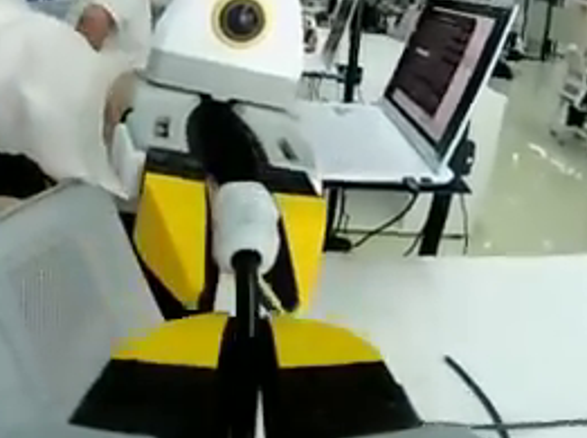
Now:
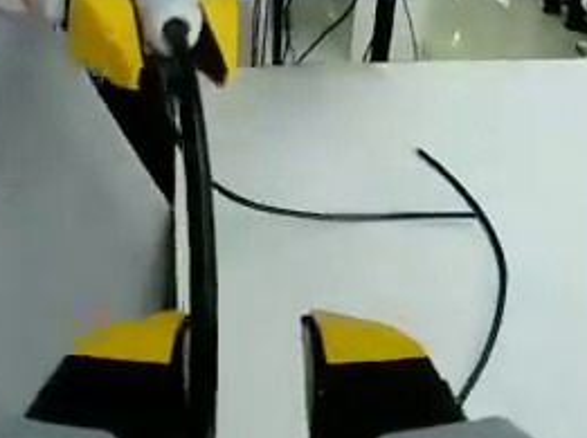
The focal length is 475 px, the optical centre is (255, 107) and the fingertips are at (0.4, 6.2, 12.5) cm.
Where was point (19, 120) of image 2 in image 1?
[66, 305]
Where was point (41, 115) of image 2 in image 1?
[90, 303]
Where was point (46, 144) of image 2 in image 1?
[90, 333]
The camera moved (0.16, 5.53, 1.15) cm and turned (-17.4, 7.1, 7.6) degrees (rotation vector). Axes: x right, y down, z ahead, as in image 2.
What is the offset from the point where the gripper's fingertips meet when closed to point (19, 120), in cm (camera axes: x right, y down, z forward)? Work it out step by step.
Match in image 1: (66, 305)
Lens distortion: too large to triangulate
Depth by eye ≈ 28.8 cm
Right of the camera ≈ -15.7 cm
Down from the camera ≈ 0.8 cm
From the fingertips = (right, down, depth) - fingertips = (-15.7, 0.8, 28.8) - (0.4, 6.2, 12.5) = (-16.1, -5.4, 16.3) cm
Between the fingers? no
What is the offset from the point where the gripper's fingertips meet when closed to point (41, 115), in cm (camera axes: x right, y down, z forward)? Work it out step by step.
Match in image 1: (90, 303)
Lens distortion: too large to triangulate
Depth by eye ≈ 31.1 cm
Right of the camera ≈ -15.1 cm
Down from the camera ≈ 0.6 cm
From the fingertips = (right, down, depth) - fingertips = (-15.1, 0.6, 31.1) - (0.4, 6.2, 12.5) = (-15.5, -5.6, 18.6) cm
Between the fingers? no
